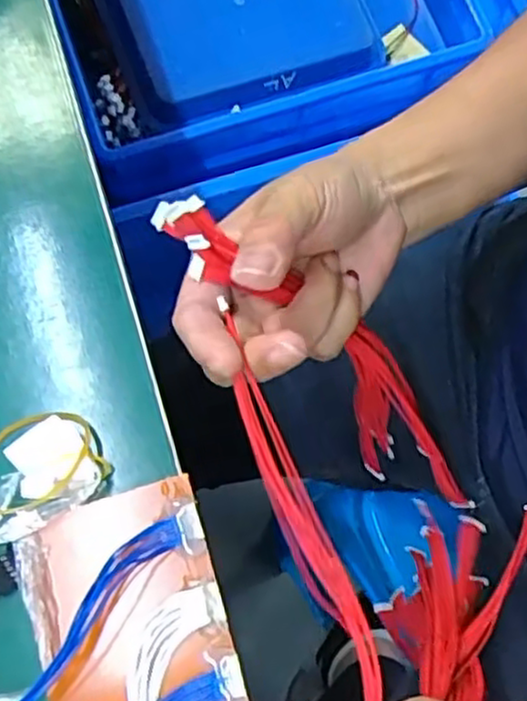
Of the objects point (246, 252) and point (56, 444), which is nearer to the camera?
point (246, 252)

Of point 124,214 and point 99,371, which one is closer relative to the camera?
point 99,371

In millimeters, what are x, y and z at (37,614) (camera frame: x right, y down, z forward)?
(-86, 100, 274)

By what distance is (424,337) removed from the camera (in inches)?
20.28

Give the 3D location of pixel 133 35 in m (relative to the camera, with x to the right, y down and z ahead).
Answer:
(-0.138, -0.334, 0.791)

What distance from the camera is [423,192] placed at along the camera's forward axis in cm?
36.1

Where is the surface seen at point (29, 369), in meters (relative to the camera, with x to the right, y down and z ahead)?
(-0.105, 0.009, 0.328)

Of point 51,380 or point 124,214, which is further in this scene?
point 124,214

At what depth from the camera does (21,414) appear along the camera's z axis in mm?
321

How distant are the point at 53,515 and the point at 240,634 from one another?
2.453ft

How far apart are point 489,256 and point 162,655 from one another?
338 mm

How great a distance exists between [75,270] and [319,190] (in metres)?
0.120

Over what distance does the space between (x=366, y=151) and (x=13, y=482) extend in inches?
8.56

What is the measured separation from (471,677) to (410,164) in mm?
243

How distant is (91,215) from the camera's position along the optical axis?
349mm

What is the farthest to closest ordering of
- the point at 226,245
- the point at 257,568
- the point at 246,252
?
the point at 257,568
the point at 226,245
the point at 246,252

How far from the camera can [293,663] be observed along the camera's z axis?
96.4 centimetres

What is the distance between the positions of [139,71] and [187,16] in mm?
76

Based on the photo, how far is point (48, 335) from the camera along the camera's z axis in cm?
33.3

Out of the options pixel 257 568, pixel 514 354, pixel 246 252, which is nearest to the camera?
pixel 246 252

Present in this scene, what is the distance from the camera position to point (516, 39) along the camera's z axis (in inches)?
15.29

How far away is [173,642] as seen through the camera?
0.906 feet

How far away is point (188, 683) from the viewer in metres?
0.272
